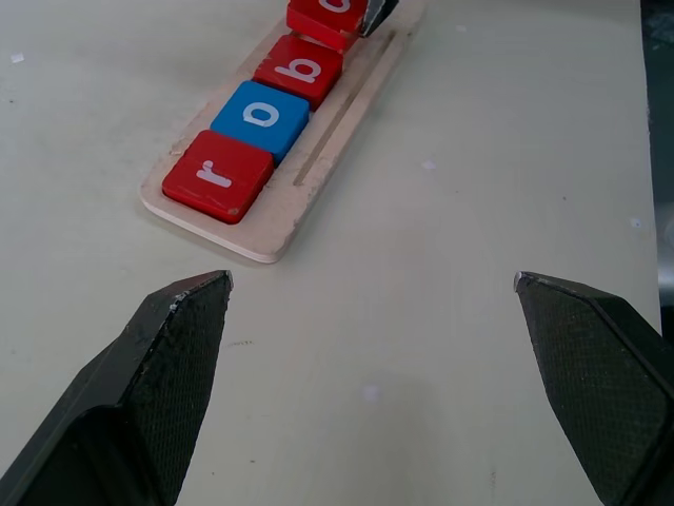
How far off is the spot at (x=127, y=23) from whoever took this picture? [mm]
199 millimetres.

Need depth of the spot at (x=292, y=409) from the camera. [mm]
127 millimetres.

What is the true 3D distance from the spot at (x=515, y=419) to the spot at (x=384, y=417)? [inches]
1.6 inches.

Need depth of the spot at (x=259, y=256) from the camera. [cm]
14.7 centimetres.

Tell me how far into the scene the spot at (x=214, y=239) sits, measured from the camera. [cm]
15.0 centimetres.

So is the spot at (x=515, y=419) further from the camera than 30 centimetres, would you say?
No.

